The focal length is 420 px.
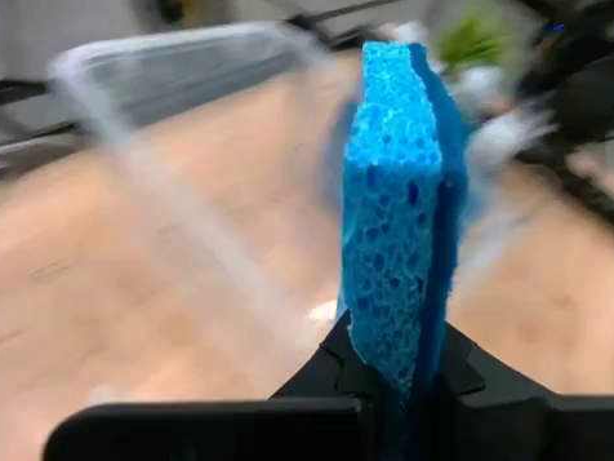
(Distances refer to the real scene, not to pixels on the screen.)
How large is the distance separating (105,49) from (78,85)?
0.037 metres

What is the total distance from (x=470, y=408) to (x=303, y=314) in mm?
309

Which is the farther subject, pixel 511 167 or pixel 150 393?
pixel 511 167

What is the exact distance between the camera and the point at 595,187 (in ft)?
2.031

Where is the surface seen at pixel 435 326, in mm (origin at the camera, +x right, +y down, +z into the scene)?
(21, 16, 66)

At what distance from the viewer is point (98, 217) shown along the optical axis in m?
0.361

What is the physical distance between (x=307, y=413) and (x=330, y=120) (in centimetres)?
36.6

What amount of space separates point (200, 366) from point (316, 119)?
0.236 metres

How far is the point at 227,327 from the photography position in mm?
330

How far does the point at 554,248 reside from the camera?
525mm

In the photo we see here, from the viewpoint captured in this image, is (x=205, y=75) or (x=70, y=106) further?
(x=205, y=75)

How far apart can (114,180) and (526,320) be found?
43.5 centimetres

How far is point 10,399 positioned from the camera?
10.35 inches

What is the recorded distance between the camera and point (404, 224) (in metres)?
0.063

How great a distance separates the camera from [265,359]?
321 millimetres

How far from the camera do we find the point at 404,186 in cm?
6.1

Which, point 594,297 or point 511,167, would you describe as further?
point 511,167

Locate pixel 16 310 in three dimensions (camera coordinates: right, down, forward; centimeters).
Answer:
(-19.7, 5.5, 29.7)

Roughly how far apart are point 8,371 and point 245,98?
373 mm

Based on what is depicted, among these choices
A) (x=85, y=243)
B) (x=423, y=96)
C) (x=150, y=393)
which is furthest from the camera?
(x=85, y=243)

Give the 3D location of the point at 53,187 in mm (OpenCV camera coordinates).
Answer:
(-212, -36, 367)

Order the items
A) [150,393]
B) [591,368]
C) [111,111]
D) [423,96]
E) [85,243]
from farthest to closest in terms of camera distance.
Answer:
[591,368] > [85,243] > [150,393] > [111,111] > [423,96]

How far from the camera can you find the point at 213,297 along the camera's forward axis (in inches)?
13.54
